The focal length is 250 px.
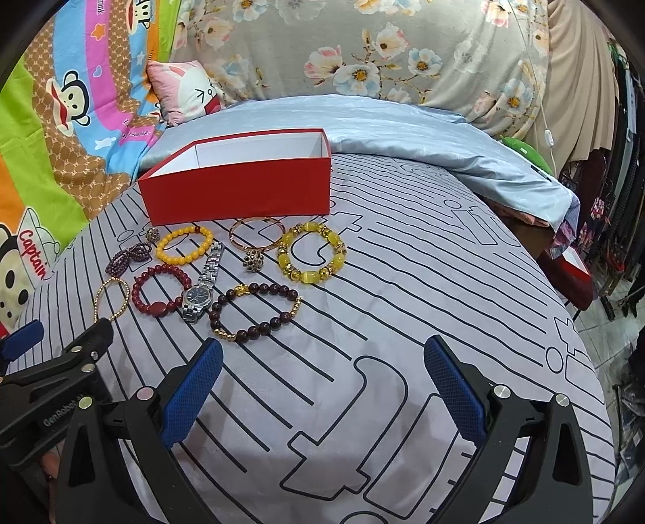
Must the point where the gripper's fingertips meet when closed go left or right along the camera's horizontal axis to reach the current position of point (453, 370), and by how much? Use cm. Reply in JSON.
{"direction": "right", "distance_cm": 4.9}

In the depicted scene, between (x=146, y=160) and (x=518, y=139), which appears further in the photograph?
(x=518, y=139)

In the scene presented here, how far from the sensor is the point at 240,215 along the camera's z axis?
266 millimetres

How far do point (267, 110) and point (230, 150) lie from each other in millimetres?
577

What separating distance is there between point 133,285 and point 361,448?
0.737ft

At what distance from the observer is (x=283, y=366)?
14.5cm

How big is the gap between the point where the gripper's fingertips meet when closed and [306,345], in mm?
32

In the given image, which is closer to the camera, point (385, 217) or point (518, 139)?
point (385, 217)

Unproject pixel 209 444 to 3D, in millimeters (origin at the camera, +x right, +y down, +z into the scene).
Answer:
(-63, 95, 102)

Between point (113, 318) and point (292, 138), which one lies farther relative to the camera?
point (292, 138)

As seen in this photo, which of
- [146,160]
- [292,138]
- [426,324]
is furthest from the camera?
[146,160]

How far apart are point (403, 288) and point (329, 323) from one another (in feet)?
0.222

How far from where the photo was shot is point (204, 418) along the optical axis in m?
0.114

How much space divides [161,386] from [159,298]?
14.0 cm

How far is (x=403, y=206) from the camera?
0.292 metres

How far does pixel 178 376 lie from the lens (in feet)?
0.250

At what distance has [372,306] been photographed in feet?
0.592

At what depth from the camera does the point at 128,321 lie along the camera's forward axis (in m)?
0.160

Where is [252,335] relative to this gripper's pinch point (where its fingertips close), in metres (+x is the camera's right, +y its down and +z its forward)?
(-0.048, 0.006, 0.028)

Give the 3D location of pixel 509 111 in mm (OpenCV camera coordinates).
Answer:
(900, -773, 768)

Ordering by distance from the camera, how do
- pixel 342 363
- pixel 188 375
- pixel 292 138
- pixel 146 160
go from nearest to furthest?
pixel 188 375 → pixel 342 363 → pixel 292 138 → pixel 146 160

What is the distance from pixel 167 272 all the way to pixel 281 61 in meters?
1.168

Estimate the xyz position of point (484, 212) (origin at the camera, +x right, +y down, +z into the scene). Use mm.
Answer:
(232, -85, 299)

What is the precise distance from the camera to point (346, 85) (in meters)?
0.958

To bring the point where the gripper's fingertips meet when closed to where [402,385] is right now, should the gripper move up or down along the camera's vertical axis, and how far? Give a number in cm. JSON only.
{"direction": "down", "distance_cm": 3.2}

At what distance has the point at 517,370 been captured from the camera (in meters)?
0.132

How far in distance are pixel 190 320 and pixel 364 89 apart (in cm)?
125.5
